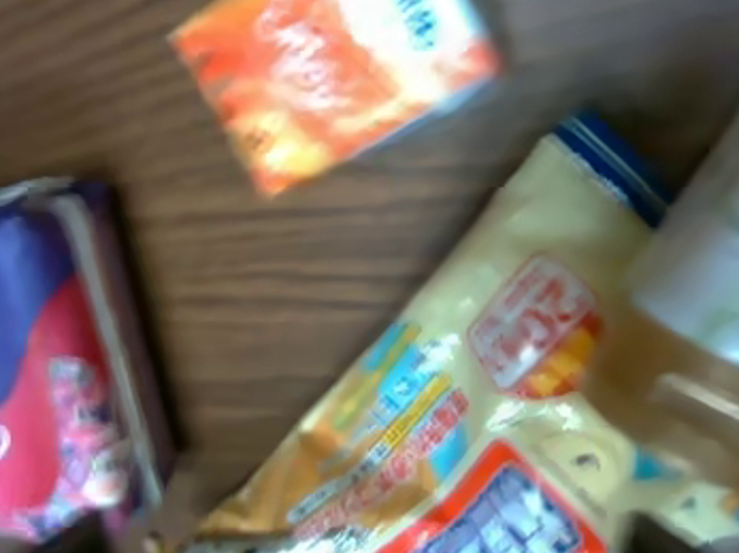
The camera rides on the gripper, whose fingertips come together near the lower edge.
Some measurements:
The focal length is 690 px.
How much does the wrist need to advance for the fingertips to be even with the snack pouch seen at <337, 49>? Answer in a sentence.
Along the gripper's pointing direction, the snack pouch seen at <337, 49> lies ahead of the fingertips by 111 millimeters.
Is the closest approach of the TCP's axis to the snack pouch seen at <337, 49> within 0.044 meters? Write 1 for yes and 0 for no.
0
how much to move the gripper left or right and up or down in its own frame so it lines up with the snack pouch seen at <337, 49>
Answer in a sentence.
To center the snack pouch seen at <337, 49> on the tool axis, the gripper moves 7 millimeters left and 55 millimeters up.
